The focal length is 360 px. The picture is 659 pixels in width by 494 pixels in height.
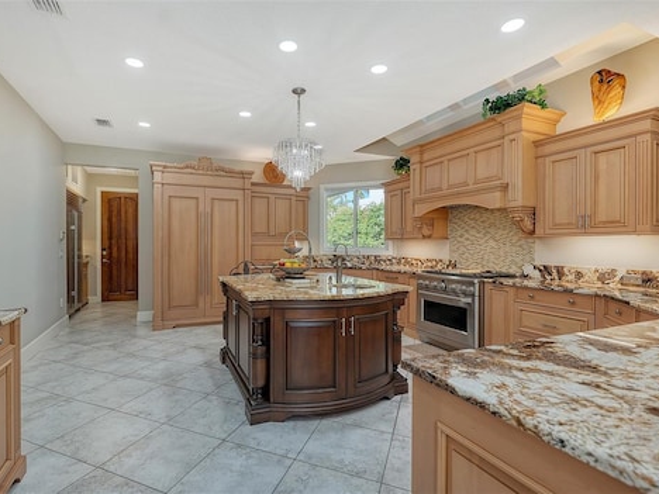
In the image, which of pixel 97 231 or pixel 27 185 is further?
pixel 97 231

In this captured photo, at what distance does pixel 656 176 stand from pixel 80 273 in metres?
7.94

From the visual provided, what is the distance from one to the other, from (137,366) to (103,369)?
295 millimetres

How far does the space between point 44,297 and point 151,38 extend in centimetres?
329

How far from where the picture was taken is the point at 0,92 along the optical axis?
9.36 feet

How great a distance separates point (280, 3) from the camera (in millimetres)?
2193

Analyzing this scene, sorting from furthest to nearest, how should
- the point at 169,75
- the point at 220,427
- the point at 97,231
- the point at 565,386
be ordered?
the point at 97,231 > the point at 169,75 > the point at 220,427 > the point at 565,386

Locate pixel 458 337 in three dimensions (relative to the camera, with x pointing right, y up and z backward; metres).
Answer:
(1.33, -0.95, -3.91)

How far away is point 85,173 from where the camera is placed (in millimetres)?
6588

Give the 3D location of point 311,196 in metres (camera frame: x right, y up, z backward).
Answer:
(-0.34, 0.90, -6.29)

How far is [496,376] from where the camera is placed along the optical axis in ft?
3.01

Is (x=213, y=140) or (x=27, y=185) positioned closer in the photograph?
(x=27, y=185)

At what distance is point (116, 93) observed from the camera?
130 inches

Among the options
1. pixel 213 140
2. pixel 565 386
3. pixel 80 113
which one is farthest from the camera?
pixel 213 140

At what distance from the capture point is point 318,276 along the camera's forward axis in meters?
3.55

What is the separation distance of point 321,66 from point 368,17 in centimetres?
67

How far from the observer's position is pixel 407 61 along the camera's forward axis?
294 cm

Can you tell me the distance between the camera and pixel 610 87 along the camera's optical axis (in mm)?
3243

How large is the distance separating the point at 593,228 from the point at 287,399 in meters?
2.89

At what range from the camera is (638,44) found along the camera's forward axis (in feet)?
10.5

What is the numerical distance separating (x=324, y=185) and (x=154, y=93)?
3343 mm

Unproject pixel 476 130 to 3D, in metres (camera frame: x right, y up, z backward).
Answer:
(1.56, 1.26, -4.00)

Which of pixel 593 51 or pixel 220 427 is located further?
pixel 593 51
